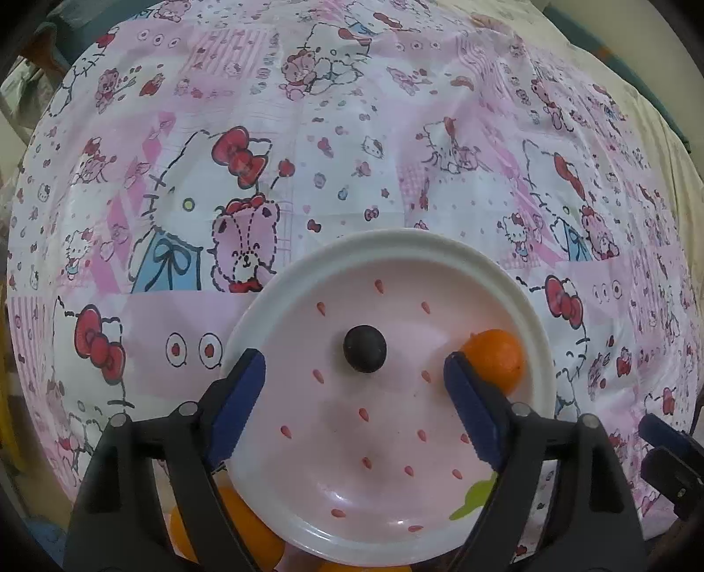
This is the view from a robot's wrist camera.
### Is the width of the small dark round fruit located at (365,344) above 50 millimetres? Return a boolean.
false

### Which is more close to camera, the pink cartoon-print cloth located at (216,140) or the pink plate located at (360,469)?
the pink plate

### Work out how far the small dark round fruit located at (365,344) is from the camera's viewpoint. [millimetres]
~137 millimetres

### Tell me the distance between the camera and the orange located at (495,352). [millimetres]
~124 millimetres

